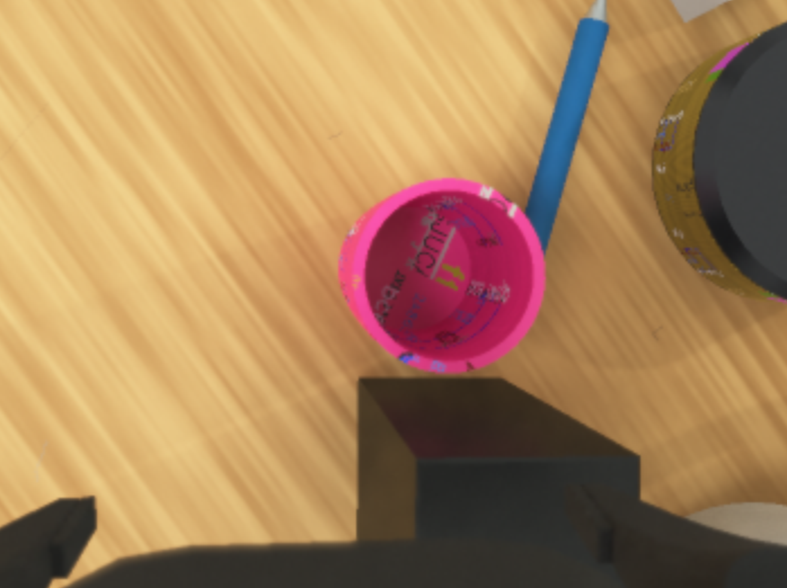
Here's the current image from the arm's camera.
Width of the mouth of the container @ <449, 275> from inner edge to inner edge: 4.1 cm
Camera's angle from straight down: 9°
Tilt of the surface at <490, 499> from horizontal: 0°
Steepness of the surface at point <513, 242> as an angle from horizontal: 89°
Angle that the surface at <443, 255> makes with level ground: 0°
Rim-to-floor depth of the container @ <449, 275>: 5.8 cm
